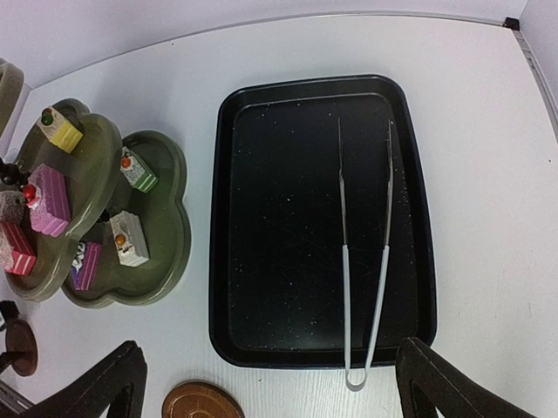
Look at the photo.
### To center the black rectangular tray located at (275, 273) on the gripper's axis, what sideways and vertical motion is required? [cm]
Right by 0.7 cm and down by 12.3 cm.

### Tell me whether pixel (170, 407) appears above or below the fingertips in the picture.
Below.

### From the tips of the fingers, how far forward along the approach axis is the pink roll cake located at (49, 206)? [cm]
14.1 cm.

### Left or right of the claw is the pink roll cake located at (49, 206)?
Left.

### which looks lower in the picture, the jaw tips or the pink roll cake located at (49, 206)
The jaw tips.

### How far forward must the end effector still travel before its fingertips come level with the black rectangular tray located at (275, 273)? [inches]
8.0 in.

